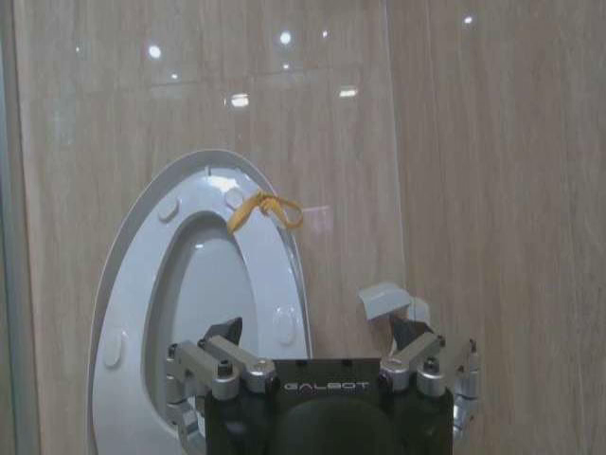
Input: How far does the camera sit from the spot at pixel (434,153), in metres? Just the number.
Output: 0.676
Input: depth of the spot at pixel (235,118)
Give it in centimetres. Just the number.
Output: 89.5
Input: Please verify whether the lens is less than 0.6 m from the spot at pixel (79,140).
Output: No
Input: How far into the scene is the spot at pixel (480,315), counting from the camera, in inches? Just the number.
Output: 21.1
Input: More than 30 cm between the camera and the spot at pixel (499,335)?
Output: Yes
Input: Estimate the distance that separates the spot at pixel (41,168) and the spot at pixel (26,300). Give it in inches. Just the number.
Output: 11.2
